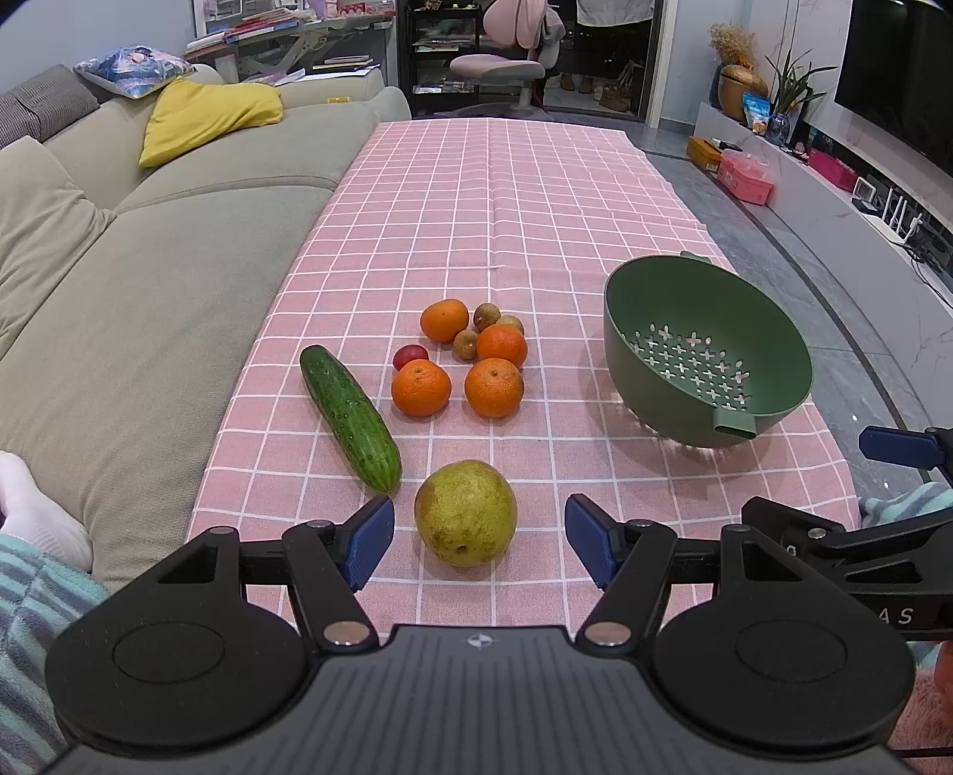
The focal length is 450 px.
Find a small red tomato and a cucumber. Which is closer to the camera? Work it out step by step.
Small red tomato: at (408, 353), depth ≈ 36.5 cm
Cucumber: at (358, 428), depth ≈ 29.9 cm
Compare the depths: 29.9 < 36.5
Closer to the camera: cucumber
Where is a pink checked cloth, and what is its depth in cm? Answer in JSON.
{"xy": [521, 216], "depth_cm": 57.1}
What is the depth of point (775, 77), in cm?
148.0
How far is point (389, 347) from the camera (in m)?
0.400
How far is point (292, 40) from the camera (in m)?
1.294
